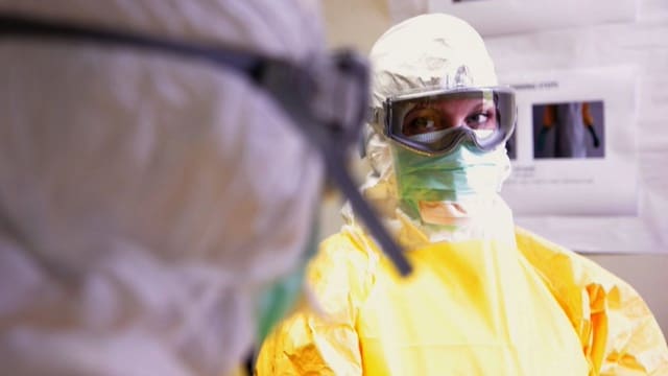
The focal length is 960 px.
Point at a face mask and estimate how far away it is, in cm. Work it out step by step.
Location: (448, 175)
Endpoints: (397, 182), (508, 167)
Apparent size = √((508 - 397)² + (182 - 167)²) = 112 px
Actual size ≈ 14.0 cm
Depth = focal length × actual size / apparent size = 960 × 14.0 / 112 = 120.0 cm
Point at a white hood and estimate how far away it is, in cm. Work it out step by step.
Location: (431, 70)
Endpoints: (419, 16), (444, 239)
Apparent size = √((444 - 419)² + (239 - 16)²) = 224 px
Actual size ≈ 28.9 cm
Depth = focal length × actual size / apparent size = 960 × 28.9 / 224 = 123.9 cm
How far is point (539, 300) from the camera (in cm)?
120.6
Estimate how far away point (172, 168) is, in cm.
68.8
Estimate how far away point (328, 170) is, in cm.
73.3
